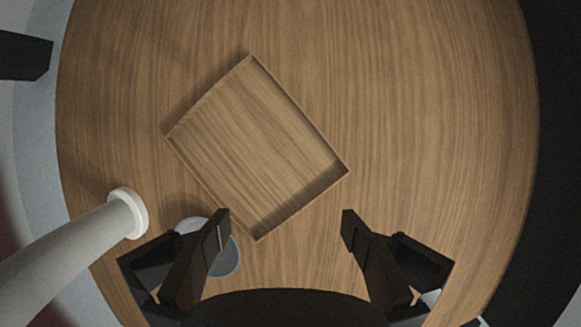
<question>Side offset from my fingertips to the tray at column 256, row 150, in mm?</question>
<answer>Best guess: 37 millimeters left.</answer>
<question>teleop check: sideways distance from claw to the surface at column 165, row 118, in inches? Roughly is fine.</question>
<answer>Maybe 7 inches left.</answer>
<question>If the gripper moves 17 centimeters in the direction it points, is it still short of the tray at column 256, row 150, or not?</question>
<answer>No.</answer>
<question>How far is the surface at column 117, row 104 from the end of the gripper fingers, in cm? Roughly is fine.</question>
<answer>Around 33 centimeters to the surface at column 117, row 104.</answer>
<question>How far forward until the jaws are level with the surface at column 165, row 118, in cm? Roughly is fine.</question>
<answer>It's 13 centimeters.</answer>
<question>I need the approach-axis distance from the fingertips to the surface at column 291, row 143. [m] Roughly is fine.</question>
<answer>Roughly 0.12 meters ahead of the tips.</answer>
